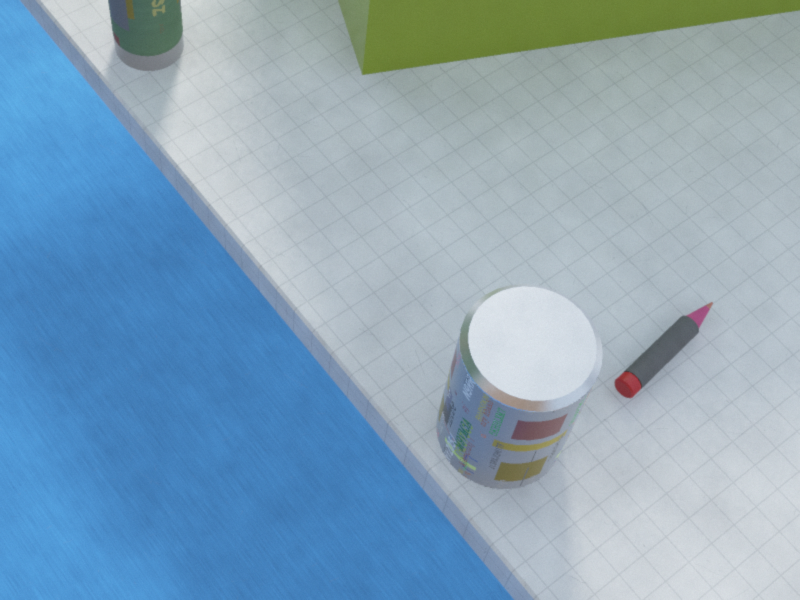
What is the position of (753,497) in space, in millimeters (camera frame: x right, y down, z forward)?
(204, 114, 743)

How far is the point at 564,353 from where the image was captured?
0.65 meters

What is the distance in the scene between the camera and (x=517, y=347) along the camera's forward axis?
65.2 cm

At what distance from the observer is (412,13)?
83.6cm

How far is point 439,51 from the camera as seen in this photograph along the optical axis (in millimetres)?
876

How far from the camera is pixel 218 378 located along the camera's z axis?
4.713 ft

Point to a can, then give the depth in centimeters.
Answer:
(516, 385), 64.1 centimeters

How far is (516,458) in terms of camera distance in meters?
0.69

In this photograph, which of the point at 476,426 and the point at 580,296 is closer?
the point at 476,426

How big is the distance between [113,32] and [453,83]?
229 mm

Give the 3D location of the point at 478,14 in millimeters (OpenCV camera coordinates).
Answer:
(52, -189, 854)

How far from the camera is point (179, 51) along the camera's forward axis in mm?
865

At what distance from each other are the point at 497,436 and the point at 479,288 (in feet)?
0.49

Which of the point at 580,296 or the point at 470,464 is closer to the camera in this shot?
the point at 470,464

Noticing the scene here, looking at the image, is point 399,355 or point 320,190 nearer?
point 399,355

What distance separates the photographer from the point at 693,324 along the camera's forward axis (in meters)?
0.78

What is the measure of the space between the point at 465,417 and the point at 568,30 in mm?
339

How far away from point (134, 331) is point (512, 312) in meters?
0.87
